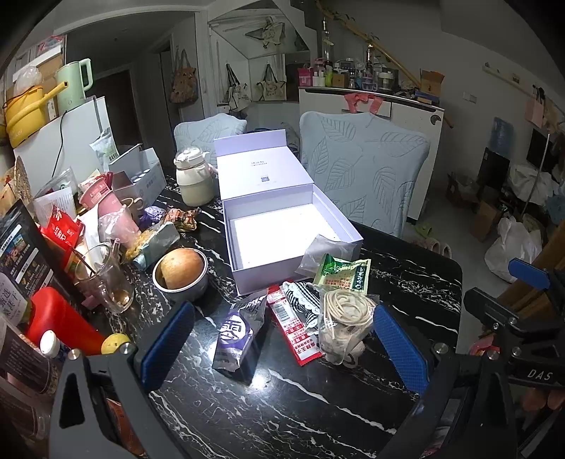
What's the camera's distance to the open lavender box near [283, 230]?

18.4 inches

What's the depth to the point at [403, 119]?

47.1 inches

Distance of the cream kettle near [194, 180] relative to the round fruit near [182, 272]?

11.9 inches

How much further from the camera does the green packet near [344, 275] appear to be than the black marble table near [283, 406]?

3.2 inches

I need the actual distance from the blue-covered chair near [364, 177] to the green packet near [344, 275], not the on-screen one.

18.7 inches

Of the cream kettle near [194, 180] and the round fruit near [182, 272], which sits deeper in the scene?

the cream kettle

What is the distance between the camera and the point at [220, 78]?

63.4 inches

